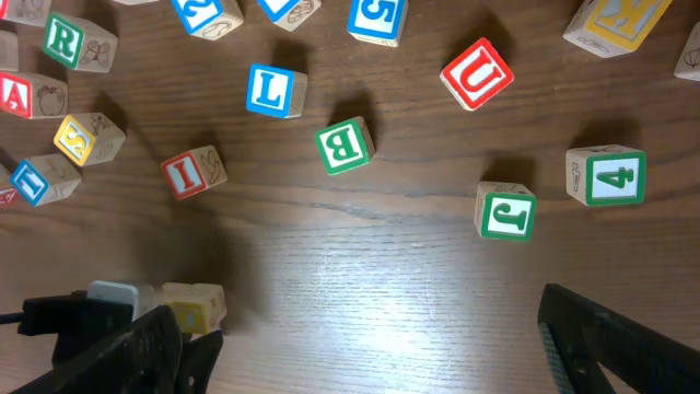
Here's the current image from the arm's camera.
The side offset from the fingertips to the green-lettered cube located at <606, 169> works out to 14.7 cm right.
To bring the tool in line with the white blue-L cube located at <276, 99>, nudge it left.
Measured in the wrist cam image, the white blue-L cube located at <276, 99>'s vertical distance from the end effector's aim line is 3.3 cm up.
